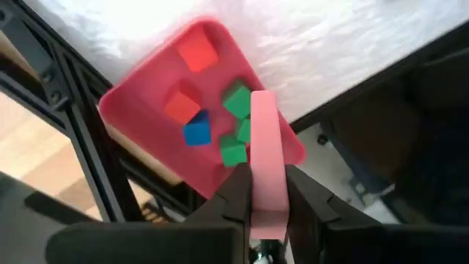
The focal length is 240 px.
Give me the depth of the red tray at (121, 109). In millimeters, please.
~240mm

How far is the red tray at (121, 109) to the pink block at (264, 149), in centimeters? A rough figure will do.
~19cm

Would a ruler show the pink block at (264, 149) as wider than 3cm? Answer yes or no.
no

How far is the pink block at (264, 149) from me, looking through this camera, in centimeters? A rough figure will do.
~10cm

